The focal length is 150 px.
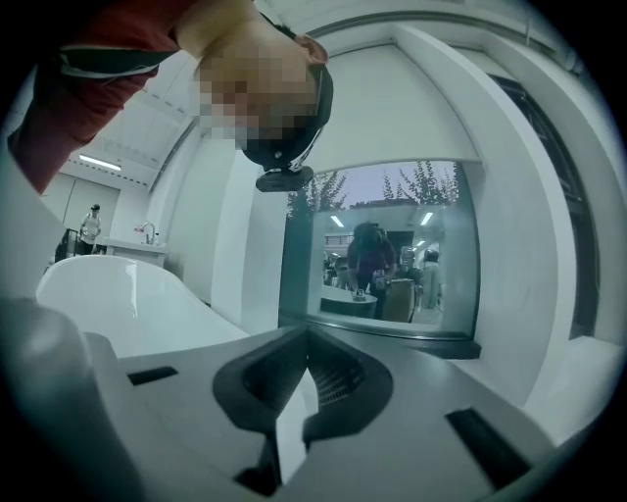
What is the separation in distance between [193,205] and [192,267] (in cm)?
58.5

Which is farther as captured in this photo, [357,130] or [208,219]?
[208,219]

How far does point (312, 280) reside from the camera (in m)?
0.81

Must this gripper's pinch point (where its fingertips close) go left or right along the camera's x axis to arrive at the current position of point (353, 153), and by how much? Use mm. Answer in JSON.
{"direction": "right", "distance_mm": 164}

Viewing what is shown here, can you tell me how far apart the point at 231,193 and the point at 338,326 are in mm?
744

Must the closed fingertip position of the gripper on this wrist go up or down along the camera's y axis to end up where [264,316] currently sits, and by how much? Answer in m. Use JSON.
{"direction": "down", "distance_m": 0.191}

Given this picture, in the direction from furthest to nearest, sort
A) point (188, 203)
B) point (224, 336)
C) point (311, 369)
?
point (188, 203) > point (224, 336) > point (311, 369)

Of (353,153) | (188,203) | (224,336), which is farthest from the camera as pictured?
(188,203)

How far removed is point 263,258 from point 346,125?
2.210ft

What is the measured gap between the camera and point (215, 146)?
3.755ft

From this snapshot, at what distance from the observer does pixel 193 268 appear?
0.93 meters

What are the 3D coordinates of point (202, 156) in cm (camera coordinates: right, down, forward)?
(-125.0, -110.3, 127.5)

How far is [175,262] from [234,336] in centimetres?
134.8

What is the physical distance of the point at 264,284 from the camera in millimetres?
536

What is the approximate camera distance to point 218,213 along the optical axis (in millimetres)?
851

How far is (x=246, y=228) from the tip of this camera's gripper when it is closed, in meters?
0.44

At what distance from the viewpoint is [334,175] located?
53.2 centimetres

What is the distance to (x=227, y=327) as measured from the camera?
15.64 inches

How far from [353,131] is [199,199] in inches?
49.80

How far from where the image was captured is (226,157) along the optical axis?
0.95 meters

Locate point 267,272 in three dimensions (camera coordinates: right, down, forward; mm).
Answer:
(-170, 73, 555)

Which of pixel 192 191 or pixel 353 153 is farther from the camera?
pixel 192 191

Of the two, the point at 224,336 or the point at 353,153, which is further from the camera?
the point at 353,153

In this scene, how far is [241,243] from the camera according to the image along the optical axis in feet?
1.54

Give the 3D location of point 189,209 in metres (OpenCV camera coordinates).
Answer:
(-1.158, -0.415, 1.133)

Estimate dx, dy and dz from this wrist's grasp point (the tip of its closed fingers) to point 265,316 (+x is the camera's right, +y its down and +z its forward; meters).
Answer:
(-0.173, 0.194, 0.434)

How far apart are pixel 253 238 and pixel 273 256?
128mm
